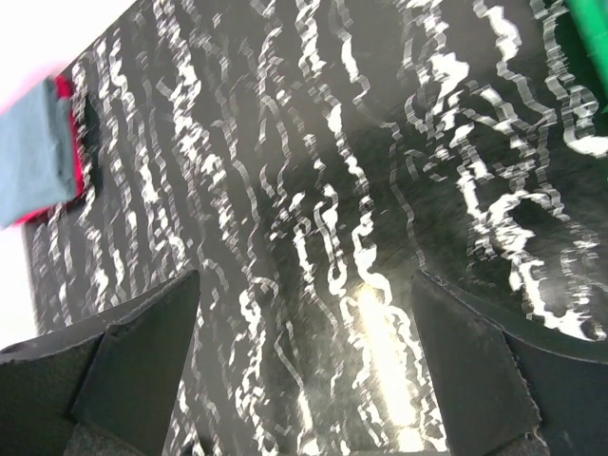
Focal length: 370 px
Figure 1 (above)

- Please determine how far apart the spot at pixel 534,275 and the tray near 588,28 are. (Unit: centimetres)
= 20.3
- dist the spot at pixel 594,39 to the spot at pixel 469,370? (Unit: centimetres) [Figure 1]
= 32.4
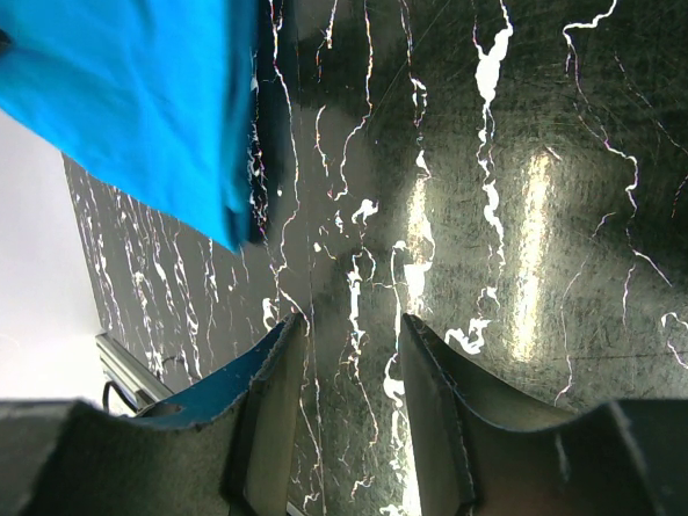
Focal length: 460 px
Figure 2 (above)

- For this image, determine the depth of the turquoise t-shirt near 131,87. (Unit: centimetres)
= 32.4
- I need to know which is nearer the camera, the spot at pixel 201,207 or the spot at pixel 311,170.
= spot at pixel 311,170
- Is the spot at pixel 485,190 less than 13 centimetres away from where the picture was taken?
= No
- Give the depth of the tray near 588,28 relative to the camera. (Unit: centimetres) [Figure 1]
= 29.4
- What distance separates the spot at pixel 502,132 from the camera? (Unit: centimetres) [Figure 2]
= 18.9
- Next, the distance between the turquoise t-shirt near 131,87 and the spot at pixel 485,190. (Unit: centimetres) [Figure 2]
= 26.2
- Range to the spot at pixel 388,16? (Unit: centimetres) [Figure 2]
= 21.7
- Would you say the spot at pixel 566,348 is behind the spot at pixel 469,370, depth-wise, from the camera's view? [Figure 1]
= No
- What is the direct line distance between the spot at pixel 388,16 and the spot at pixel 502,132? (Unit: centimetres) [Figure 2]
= 8.2
